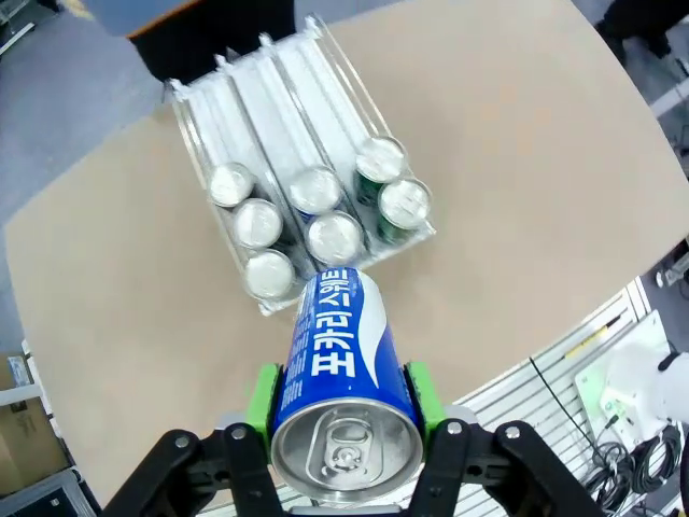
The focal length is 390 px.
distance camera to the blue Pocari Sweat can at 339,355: 13 cm
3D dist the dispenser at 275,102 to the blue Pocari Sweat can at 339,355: 49 cm
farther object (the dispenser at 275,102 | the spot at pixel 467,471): the dispenser at 275,102
